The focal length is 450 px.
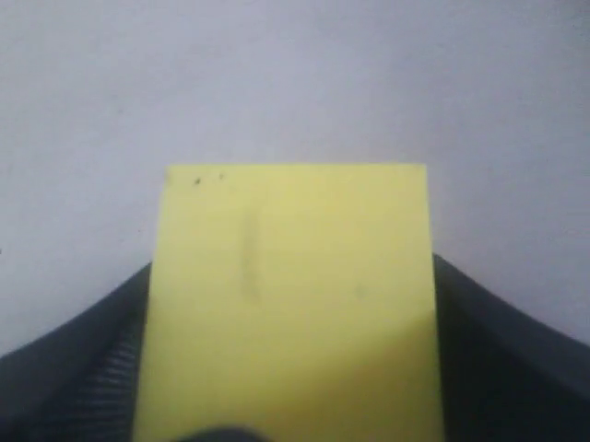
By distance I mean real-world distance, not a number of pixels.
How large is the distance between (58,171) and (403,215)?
17.8 cm

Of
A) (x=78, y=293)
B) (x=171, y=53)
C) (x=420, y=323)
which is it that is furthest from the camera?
(x=171, y=53)

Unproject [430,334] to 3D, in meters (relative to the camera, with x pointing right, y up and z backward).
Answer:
(0.027, -0.026, -0.089)

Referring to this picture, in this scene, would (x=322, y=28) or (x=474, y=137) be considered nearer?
(x=474, y=137)

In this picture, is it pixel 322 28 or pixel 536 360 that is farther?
pixel 322 28

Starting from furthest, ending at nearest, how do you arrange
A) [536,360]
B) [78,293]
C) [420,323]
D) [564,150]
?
[78,293], [564,150], [420,323], [536,360]

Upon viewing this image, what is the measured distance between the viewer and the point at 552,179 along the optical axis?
158mm

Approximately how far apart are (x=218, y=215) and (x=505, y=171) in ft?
0.364

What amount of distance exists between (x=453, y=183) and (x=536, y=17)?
2.96 inches

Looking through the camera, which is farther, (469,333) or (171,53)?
(171,53)

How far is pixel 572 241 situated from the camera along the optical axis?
5.93 inches

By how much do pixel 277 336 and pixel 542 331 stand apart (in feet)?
0.153

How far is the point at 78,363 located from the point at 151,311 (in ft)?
0.079

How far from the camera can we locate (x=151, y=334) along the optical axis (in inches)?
3.70

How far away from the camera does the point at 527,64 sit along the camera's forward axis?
6.80 inches

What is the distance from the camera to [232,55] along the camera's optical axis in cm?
20.9

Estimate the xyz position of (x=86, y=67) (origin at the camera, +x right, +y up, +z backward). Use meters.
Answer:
(-0.104, 0.067, -0.231)

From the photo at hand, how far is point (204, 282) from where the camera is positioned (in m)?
0.097

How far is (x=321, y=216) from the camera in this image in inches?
3.95

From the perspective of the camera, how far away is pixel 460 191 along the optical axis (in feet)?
0.539

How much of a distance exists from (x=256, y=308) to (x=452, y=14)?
15.4 cm

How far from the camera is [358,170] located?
4.15 inches

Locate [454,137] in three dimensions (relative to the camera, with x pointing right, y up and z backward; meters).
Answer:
(0.061, 0.024, -0.171)
